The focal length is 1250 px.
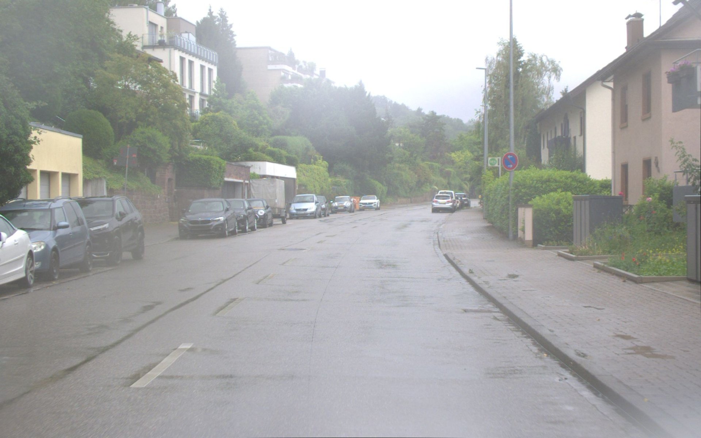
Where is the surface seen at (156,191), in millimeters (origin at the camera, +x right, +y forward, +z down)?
(-8860, 57763, -1080)

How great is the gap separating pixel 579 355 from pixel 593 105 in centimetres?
5649

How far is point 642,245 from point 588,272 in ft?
14.5

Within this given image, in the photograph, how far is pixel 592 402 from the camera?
972 cm

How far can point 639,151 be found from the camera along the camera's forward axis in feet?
152

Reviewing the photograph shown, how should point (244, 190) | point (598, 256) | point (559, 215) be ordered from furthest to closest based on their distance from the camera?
point (244, 190), point (559, 215), point (598, 256)

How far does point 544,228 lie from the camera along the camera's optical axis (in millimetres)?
37099

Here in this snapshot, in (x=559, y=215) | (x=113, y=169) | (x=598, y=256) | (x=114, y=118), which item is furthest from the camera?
(x=114, y=118)

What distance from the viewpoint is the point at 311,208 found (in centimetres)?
7949

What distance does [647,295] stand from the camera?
1819 cm

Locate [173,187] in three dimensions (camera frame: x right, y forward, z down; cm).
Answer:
(-850, 6076, -133)

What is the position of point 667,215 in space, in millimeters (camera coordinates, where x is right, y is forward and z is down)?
(7807, 30602, 35)

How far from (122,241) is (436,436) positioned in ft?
70.7

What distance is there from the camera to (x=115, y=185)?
50.0 metres

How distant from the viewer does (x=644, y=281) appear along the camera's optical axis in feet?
67.4

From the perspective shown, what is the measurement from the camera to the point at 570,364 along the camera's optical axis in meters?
12.3

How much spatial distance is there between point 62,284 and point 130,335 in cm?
925

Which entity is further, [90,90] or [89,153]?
[90,90]

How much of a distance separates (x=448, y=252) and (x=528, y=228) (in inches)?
281

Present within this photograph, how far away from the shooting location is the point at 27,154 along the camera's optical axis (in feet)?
111

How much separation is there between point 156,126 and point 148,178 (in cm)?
243

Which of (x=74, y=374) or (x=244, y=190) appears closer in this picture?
(x=74, y=374)
